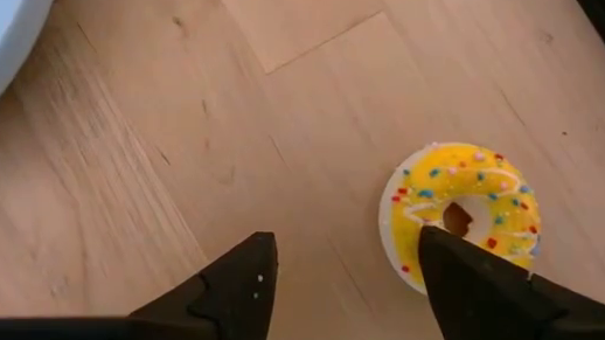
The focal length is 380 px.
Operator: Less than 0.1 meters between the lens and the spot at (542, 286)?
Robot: yes
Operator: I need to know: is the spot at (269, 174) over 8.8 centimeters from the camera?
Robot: yes
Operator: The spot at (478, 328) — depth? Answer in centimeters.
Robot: about 7.5 centimeters
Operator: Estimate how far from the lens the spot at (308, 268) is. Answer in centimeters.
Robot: about 11.9 centimeters
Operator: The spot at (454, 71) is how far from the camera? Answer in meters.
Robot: about 0.127 meters
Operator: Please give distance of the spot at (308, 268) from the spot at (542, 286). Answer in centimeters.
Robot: about 6.7 centimeters
